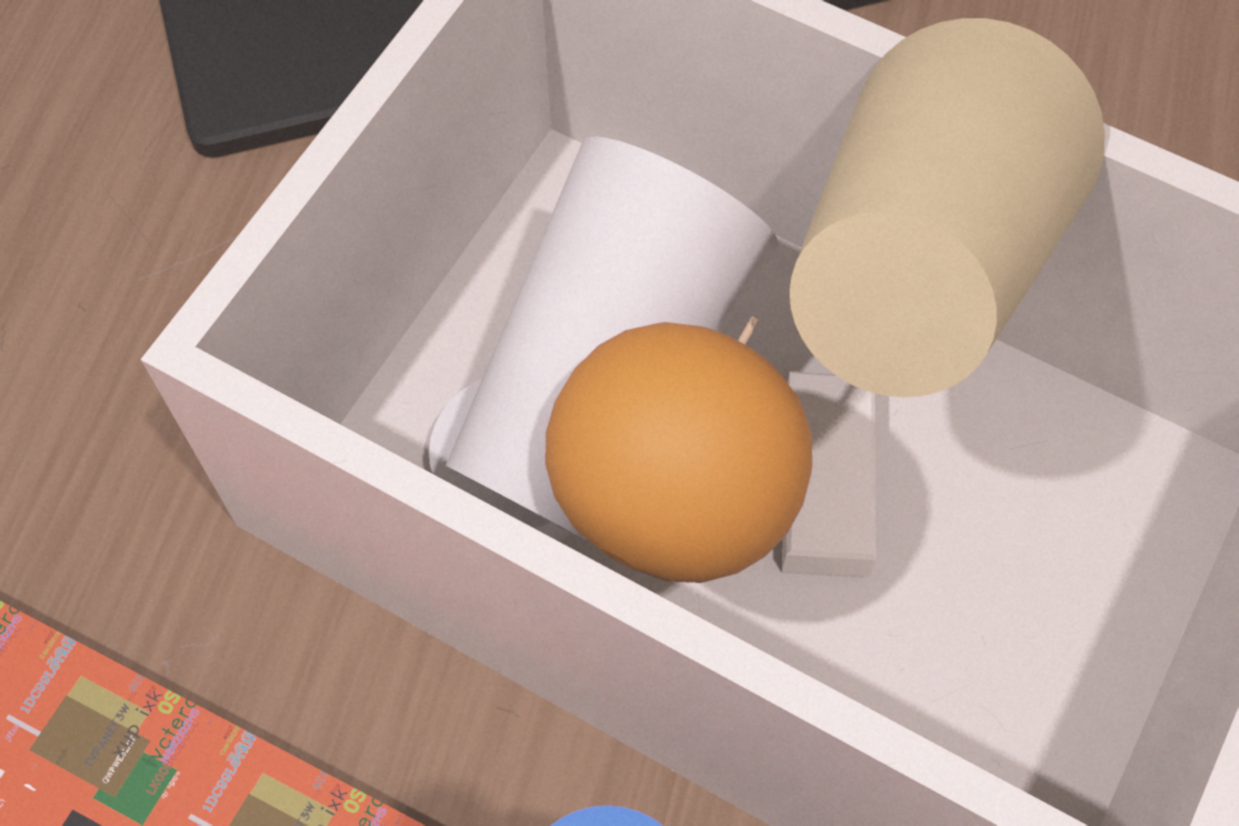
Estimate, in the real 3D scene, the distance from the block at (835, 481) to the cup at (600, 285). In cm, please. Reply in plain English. 11.5 centimetres or so.
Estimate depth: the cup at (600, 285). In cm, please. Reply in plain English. That's 46.0 centimetres.
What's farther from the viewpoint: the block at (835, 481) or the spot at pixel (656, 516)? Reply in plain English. Probably the block at (835, 481).
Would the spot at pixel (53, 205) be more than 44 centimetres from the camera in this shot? yes
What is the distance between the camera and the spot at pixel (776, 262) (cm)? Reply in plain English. About 58.1 centimetres.
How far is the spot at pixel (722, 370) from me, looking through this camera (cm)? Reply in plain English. Approximately 40.7 centimetres.
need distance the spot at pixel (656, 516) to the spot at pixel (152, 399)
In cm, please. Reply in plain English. approx 23.6 centimetres
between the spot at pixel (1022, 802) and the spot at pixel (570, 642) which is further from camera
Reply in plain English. That would be the spot at pixel (570, 642).
